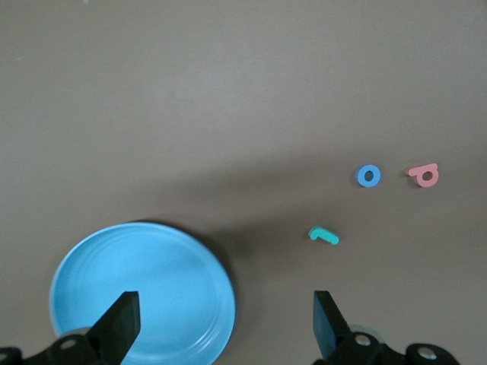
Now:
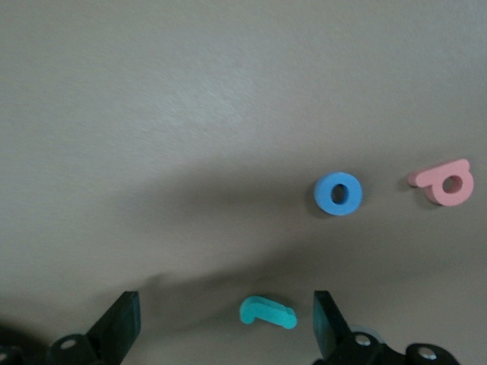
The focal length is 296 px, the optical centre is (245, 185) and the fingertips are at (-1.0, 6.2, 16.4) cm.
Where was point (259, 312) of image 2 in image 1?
[320, 233]
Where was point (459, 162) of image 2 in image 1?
[432, 164]
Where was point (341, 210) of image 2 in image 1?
[368, 184]
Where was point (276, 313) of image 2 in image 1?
[328, 235]
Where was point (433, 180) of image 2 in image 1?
[417, 173]
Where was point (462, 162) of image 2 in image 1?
[433, 164]
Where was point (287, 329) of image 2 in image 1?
[333, 244]
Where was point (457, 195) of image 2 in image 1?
[429, 181]
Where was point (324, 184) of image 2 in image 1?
[361, 170]
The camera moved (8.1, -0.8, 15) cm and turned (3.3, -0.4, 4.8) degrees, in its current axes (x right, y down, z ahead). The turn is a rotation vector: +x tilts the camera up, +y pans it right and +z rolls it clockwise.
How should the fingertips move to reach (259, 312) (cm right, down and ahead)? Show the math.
Same point in image 1: (320, 233)
Lens distortion: small
With the camera's turn undone = (320, 233) rotated by (-3.3, 0.4, -4.8) degrees = (328, 244)
Shift in x = 328 - 259 = 69 px
Pixels from centre = 328 - 245 = 83 px
Depth = (focal length * move right - pixels from centre * move ahead) / shift = (296 * 8.1 - 83 * 15) / 69 = (2397.6 - 1245) / 69 = 1152.6 / 69 = 16.7 cm
Right of the camera = (x - centre x) * depth / focal length = (259 - 245) * 16.7 / 296 = 0.8 cm
Down from the camera = (y - centre y) * depth / focal length = (312 - 185) * 16.7 / 296 = 7.2 cm
Offset = (right, down, depth) - fingertips = (0.8, 7.2, 16.7) - (-1.0, 6.2, 16.4) = (1.8, 1.0, 0.3) cm
Would the fingertips close on that exact spot? maybe
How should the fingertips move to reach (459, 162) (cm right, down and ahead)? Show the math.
Same point in image 1: (432, 164)
Lens distortion: small, but the shift is too small to rely on once the turn is undone
Depth by eye ≈ 16.6 cm
Right of the camera = (x - centre x) * depth / focal length = (459 - 245) * 16.6 / 296 = 12.0 cm
Down from the camera = (y - centre y) * depth / focal length = (162 - 185) * 16.6 / 296 = -1.3 cm
Offset = (right, down, depth) - fingertips = (12.0, -1.3, 16.6) - (-1.0, 6.2, 16.4) = (13.0, -7.5, 0.2) cm
Would the fingertips close on that exact spot? no
